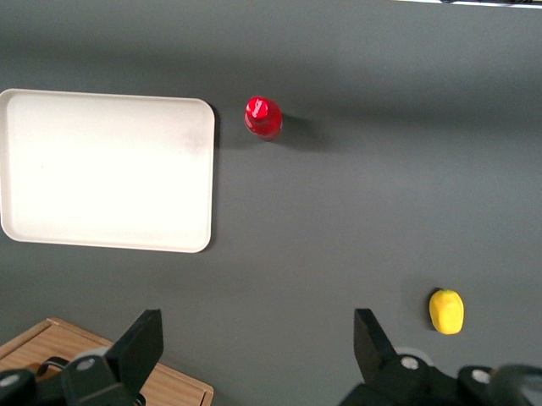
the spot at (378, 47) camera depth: 54.0 centimeters.
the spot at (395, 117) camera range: 55.4 centimeters.
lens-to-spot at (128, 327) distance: 60.7 centimeters.
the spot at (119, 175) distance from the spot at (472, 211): 62.6 centimeters.
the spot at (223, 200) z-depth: 57.5 centimeters.
